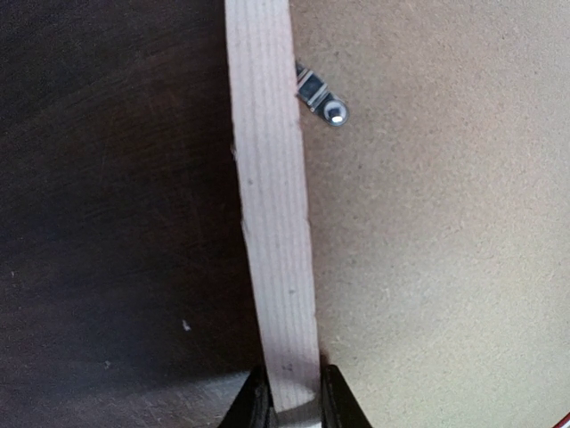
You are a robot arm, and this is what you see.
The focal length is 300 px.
<question>Point (509, 327) and point (196, 358): which is further from the camera? Reply in plain English.</question>
<answer>Point (509, 327) lies farther out.</answer>
<question>For the log: distance between point (100, 170) and point (172, 391)? (Unit: cm) Reply in plain English.</question>
<answer>About 8.2 cm, straight-line.</answer>
<question>Estimate the distance that separates point (196, 358) and point (337, 186). (Unit: cm) Reply in plain English.</question>
<answer>Roughly 7.4 cm.</answer>
<question>So how far away from us is point (100, 170) in this picture? (Unit: cm) Reply in plain English.</question>
<answer>Point (100, 170) sits about 7.6 cm away.</answer>
